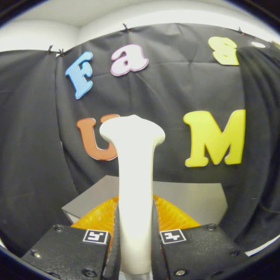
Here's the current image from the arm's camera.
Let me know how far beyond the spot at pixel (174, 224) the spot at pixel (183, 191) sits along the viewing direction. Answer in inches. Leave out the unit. 15
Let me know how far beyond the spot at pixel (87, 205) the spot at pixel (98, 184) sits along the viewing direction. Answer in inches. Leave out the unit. 6
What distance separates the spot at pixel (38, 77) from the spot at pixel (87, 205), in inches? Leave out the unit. 35
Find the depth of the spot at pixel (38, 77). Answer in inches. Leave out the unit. 23
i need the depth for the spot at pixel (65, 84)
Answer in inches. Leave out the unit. 28
